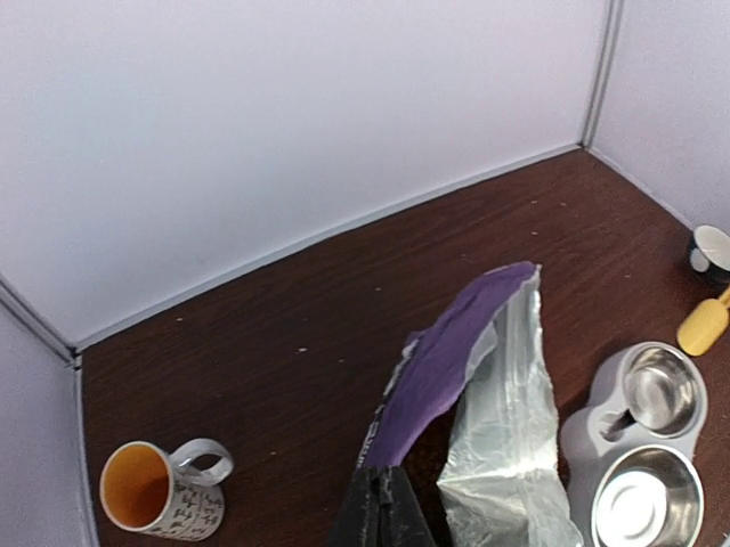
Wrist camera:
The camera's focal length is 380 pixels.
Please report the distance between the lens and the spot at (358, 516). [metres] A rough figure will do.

0.07 m

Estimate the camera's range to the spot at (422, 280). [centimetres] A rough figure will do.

55 cm

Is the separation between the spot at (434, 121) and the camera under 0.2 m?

nope

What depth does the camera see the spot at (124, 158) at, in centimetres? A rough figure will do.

41 cm

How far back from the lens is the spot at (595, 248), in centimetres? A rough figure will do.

57 cm

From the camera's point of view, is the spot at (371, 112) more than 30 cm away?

yep

